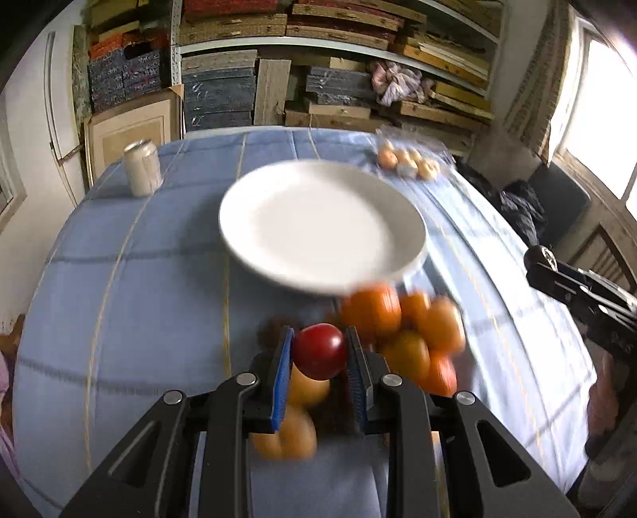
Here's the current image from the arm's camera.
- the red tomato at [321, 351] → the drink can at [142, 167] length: 393 millimeters
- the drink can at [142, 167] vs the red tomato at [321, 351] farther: the drink can
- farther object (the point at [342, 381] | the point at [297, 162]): the point at [297, 162]
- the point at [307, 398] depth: 154 millimeters
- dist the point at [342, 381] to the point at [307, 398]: 33 millimeters
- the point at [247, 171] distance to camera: 395 millimeters
